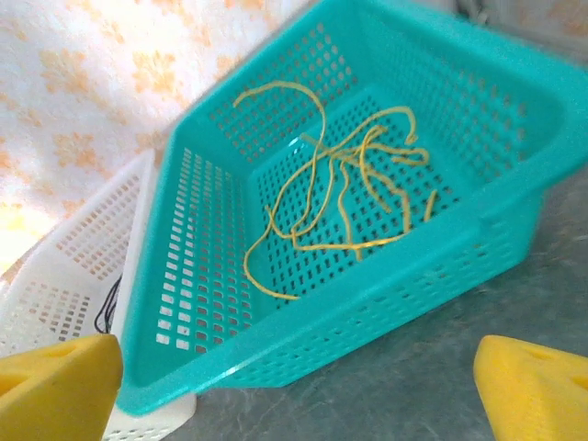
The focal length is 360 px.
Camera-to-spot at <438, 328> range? 21.5 cm
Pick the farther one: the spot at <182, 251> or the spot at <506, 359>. the spot at <182, 251>
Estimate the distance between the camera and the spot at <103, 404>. 8.6 cm
